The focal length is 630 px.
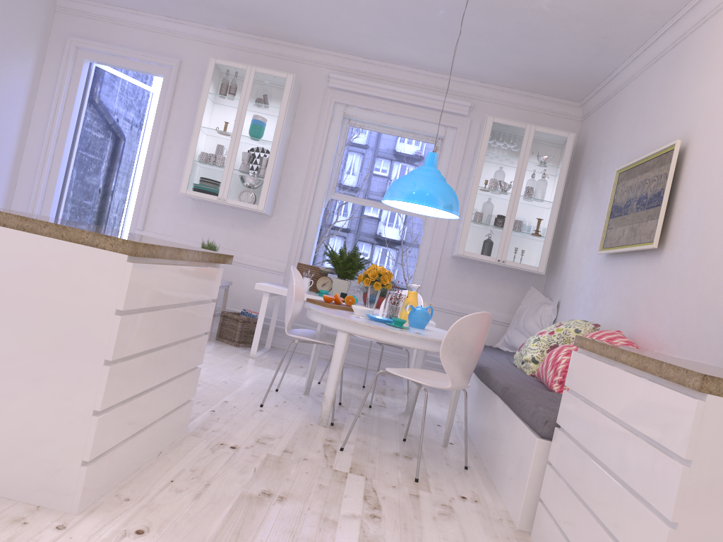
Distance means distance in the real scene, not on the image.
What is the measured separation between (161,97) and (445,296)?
347 cm

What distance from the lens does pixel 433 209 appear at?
4.60 meters

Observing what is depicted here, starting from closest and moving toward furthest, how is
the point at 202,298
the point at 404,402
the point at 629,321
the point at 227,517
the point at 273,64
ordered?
the point at 227,517 < the point at 202,298 < the point at 629,321 < the point at 404,402 < the point at 273,64

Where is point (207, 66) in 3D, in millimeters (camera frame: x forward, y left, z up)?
(6212, 1530, 2028)

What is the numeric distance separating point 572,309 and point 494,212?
1180 millimetres

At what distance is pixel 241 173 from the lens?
19.0 ft

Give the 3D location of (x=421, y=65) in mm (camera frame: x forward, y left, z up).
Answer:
(5928, -565, 1949)

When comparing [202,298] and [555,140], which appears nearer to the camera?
[202,298]

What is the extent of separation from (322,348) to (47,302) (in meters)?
4.32

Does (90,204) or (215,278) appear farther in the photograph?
(90,204)

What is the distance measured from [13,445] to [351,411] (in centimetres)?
241

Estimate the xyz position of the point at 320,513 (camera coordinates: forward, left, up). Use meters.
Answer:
(2.31, 0.15, -0.89)

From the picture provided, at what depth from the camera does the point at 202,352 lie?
2.88 meters

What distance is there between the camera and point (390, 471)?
3.00 m

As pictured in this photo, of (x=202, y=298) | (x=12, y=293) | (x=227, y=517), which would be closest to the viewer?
(x=12, y=293)

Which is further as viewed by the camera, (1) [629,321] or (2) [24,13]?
(2) [24,13]

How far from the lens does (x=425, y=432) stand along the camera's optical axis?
156 inches

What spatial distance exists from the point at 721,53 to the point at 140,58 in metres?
5.11

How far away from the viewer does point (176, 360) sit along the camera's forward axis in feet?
8.27

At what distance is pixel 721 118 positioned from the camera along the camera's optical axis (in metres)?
3.23

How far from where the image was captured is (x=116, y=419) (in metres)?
2.03

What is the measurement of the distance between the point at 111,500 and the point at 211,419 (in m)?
1.16

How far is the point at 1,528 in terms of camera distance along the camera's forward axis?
5.64 feet
